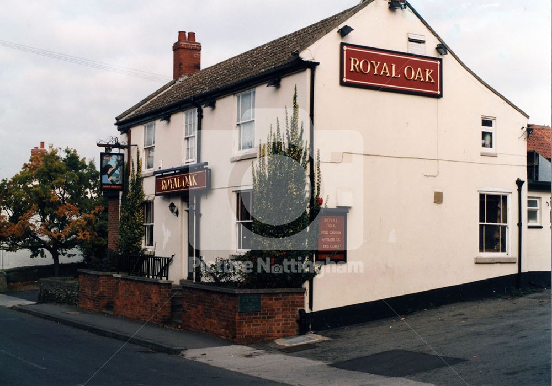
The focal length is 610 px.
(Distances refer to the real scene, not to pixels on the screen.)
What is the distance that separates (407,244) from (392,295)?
1.38 metres

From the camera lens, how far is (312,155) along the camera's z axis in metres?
14.4

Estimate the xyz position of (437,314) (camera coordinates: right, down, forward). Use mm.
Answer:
(4046, 3037, 15250)

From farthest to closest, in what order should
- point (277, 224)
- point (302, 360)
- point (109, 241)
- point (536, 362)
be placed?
point (109, 241)
point (277, 224)
point (302, 360)
point (536, 362)

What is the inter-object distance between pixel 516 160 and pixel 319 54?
289 inches

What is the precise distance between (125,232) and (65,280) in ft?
10.2

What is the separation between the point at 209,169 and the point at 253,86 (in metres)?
2.85

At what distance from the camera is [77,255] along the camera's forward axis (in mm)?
33562

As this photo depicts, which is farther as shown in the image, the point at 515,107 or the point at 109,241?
the point at 109,241

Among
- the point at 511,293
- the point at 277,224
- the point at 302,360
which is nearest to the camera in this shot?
the point at 302,360

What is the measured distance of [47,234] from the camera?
95.7 ft

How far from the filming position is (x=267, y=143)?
1530 cm

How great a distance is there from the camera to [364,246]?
49.1ft

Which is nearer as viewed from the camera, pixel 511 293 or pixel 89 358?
pixel 89 358

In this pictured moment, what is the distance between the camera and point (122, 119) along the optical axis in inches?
961

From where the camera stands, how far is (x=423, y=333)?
13.1m

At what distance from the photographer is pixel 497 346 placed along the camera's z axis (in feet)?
37.0

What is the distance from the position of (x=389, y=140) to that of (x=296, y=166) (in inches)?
110

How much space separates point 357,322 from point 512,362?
517 cm

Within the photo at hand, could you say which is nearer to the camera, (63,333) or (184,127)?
(63,333)

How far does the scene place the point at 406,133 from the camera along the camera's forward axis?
15922 mm

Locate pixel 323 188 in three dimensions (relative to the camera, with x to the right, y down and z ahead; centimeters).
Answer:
(112, -10, 1448)

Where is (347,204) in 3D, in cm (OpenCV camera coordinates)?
(171, 27, 1457)
